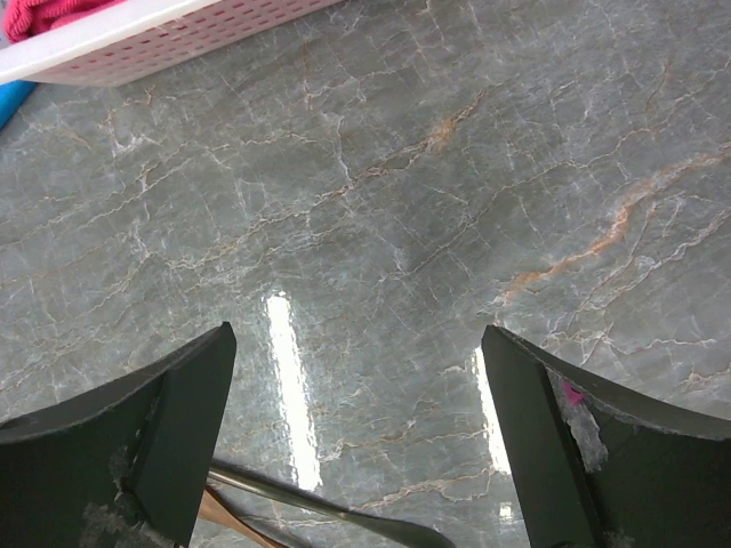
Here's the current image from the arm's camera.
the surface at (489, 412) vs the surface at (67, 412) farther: the surface at (489, 412)
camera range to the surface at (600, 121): 24.8 cm
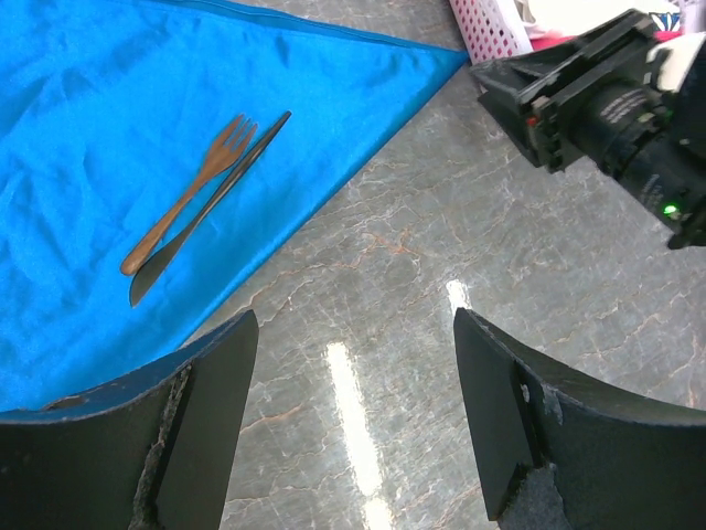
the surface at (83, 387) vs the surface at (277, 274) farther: the surface at (277, 274)
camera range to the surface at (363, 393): 38.1 cm
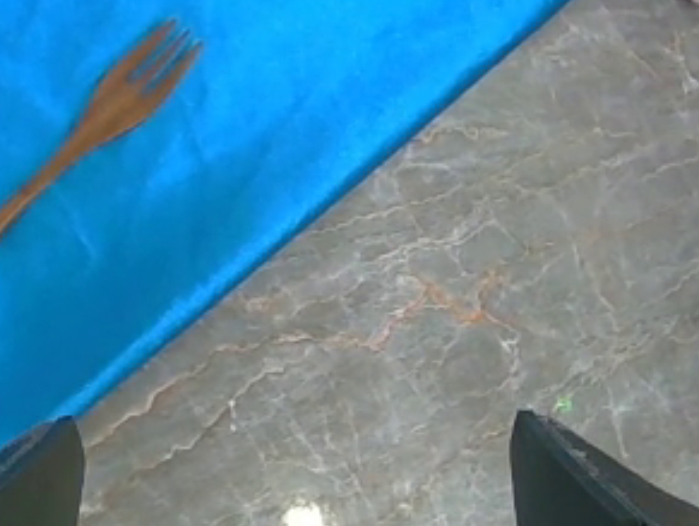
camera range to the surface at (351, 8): 42.1 cm
